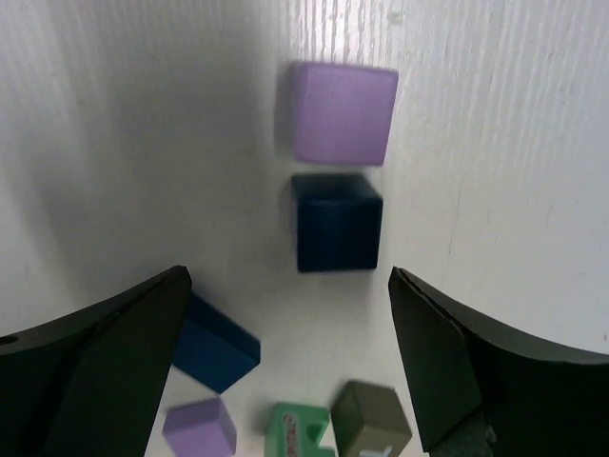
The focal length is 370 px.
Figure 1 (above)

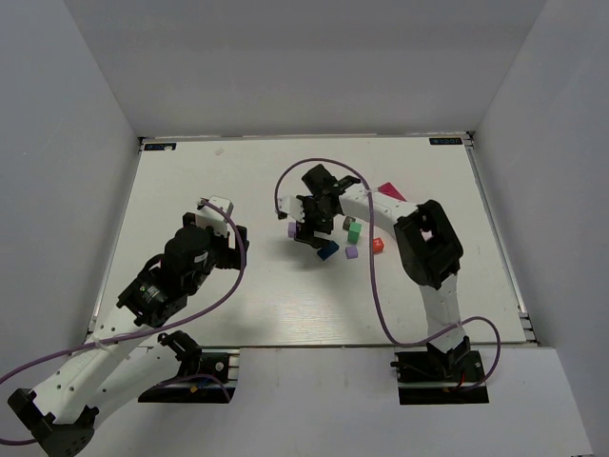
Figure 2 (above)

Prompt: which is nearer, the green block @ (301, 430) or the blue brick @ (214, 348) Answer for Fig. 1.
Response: the blue brick

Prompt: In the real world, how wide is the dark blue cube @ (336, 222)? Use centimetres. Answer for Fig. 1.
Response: 2.9 centimetres

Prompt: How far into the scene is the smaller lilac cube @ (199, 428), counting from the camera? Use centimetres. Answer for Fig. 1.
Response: 18.7 centimetres

